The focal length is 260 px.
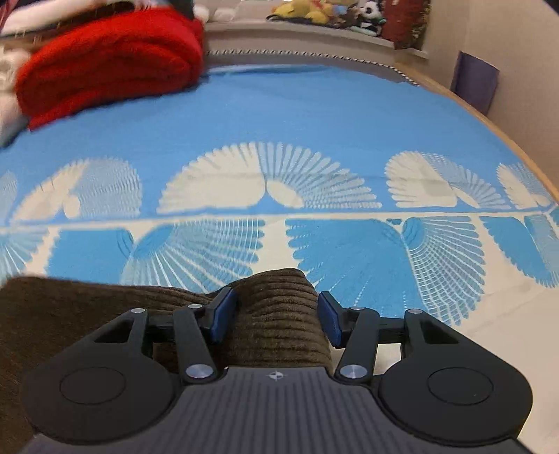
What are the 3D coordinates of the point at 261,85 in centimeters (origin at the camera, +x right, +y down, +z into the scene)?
(-4.2, -39.1, 60.0)

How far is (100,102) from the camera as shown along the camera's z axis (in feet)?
1.740

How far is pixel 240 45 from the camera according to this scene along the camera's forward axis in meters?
0.881

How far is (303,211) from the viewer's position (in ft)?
0.973

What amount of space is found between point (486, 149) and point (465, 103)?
0.289 m

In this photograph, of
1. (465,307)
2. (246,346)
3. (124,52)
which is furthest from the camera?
(124,52)

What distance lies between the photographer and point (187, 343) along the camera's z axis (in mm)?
70

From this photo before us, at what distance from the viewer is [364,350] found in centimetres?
6.8

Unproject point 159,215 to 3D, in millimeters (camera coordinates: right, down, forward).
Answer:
(-139, -24, 283)

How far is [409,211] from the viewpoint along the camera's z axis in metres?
0.307

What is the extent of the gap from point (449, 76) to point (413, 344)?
1.330m

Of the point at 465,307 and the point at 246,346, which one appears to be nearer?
the point at 246,346

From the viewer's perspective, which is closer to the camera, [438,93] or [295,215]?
[295,215]

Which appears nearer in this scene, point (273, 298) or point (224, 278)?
point (273, 298)

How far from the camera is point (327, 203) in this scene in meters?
0.308

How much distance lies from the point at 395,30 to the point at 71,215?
1.338 m

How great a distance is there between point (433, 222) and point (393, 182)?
0.084 metres

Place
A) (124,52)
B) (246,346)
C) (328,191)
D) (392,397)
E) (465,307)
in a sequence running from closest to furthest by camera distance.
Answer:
(392,397)
(246,346)
(465,307)
(328,191)
(124,52)

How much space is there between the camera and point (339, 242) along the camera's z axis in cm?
26.9

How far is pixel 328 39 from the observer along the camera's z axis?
0.880 m

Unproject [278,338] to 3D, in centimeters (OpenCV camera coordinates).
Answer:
(0.0, 5.0, 12.0)

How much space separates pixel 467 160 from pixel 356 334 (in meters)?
0.542

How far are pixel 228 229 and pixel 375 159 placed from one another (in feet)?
0.860
